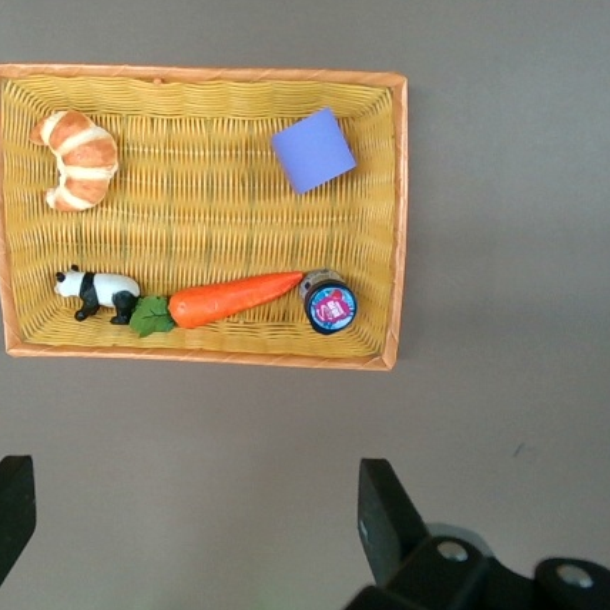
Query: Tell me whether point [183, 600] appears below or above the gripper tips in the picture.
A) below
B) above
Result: A
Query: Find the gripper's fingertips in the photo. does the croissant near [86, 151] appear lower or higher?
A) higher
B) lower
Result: A
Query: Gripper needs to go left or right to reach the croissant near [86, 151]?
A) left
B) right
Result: A
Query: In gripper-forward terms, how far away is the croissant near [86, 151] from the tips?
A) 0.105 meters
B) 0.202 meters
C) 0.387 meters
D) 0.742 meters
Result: C
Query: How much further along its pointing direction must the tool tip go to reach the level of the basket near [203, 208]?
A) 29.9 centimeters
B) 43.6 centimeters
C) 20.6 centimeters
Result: B
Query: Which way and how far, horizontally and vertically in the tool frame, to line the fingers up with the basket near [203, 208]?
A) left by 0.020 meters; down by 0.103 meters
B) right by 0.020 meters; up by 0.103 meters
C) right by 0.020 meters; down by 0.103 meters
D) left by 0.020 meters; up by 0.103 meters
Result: D
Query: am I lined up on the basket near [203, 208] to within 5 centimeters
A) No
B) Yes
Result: A
